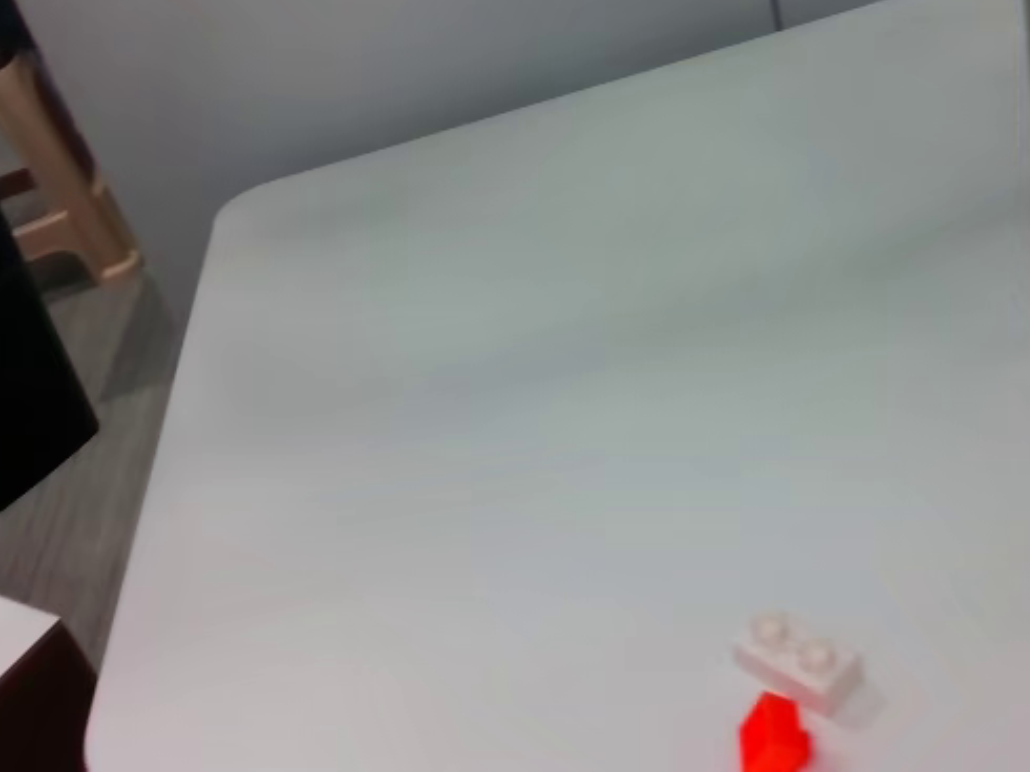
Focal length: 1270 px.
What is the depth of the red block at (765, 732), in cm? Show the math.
Physical size ≈ 1.6 cm
Opposite edges: (740, 732), (804, 732)
Apparent size = 804 - 740 = 64 px
Depth = focal length × physical size / apparent size = 1270 × 1.6 / 64 = 31.8 cm
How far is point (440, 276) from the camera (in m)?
0.561
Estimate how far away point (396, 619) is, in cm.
39.0
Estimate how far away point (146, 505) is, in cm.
47.4
